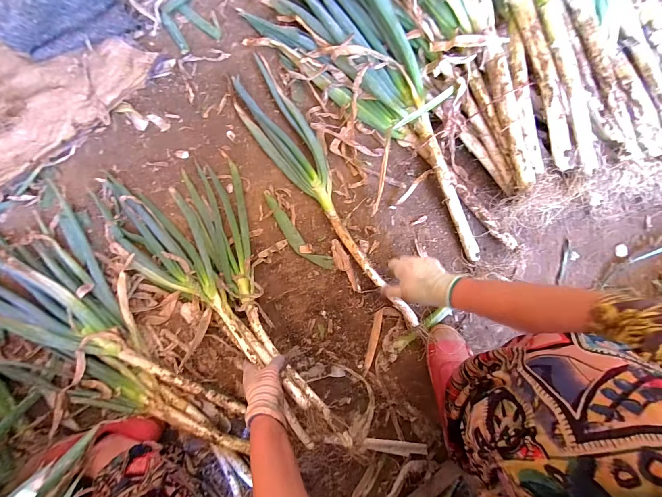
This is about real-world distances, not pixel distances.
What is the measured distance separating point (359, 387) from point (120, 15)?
1.04m

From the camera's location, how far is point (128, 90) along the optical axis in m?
0.72

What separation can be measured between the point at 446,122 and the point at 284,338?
1.919ft

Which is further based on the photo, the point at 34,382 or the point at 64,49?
the point at 64,49

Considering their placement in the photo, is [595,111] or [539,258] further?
[539,258]

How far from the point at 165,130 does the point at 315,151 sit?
37.5 cm

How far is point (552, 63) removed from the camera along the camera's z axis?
51.9 centimetres

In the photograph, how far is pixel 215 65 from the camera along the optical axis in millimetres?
732

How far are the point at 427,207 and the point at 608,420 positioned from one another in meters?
0.52

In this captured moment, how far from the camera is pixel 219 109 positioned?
71.0cm

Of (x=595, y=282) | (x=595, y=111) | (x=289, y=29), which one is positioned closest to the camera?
(x=595, y=111)

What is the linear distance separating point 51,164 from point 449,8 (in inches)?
37.60

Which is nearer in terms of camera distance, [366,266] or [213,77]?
[366,266]

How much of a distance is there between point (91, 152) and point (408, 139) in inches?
30.54

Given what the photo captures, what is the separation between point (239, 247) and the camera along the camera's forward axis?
25.36 inches

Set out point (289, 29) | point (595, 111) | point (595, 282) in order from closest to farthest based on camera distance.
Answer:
point (595, 111) < point (595, 282) < point (289, 29)

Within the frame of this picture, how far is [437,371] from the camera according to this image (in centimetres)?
59.0

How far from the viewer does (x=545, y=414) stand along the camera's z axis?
21.4 cm

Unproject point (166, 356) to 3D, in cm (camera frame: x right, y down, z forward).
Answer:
(-34.6, 22.7, 61.6)

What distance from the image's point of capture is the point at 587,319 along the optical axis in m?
0.32

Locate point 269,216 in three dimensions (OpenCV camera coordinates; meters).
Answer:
(-0.141, -0.074, 0.675)

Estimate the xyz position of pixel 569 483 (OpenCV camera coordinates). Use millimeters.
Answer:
(162, 160, 199)

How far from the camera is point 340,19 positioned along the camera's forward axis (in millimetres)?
641
